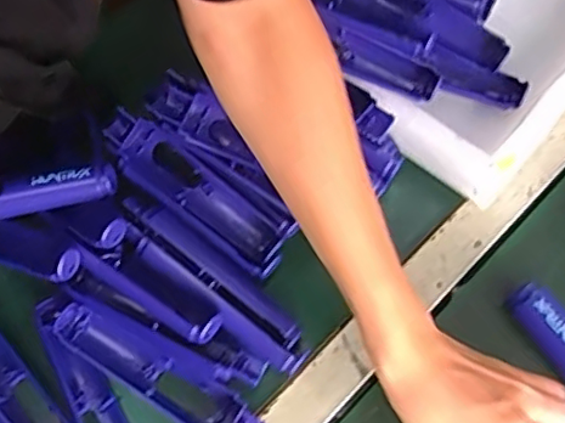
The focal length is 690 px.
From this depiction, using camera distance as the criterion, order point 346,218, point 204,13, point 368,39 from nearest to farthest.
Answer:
point 204,13
point 346,218
point 368,39

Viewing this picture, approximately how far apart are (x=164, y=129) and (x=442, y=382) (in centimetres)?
28.1

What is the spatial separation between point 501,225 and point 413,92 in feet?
0.433

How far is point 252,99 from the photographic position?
39.3cm

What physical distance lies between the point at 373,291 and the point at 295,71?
0.460ft

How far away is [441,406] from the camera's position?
43.8 centimetres

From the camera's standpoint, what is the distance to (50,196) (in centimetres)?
54.1

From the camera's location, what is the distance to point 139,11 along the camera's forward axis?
690mm

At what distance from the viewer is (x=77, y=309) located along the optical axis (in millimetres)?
534

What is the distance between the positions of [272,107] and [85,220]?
22.5 cm

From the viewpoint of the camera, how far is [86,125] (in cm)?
58.7

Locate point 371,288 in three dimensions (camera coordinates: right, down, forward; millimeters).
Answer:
(53, 46, 425)

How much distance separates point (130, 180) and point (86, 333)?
12.8 centimetres

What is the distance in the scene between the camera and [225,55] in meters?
0.383

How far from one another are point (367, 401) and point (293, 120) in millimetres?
251

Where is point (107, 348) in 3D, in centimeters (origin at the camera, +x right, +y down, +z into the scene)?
(-13.7, 10.7, 53.7)

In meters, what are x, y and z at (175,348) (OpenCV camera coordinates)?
(-0.081, 0.103, 0.522)

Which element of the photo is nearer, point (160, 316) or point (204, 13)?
point (204, 13)

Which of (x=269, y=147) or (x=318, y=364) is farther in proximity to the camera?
(x=318, y=364)

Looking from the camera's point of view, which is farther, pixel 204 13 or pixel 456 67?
pixel 456 67

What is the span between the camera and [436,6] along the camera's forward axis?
599 millimetres

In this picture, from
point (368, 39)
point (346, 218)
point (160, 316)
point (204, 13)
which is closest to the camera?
point (204, 13)

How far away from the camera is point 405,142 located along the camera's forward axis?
593 mm
